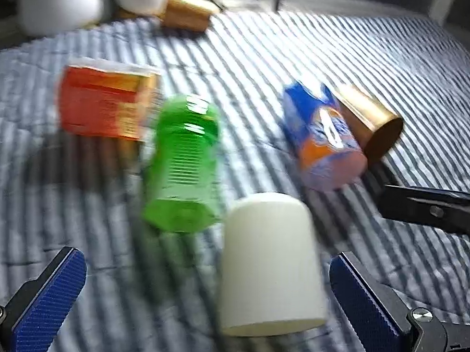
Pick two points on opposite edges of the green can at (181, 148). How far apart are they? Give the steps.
Actual size: about 13.0 cm
Edges: (181, 94), (181, 234)
Apparent size = 234 - 94 = 140 px
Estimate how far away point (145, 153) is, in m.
0.313
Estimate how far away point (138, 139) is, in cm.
29.4
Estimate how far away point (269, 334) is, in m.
0.188
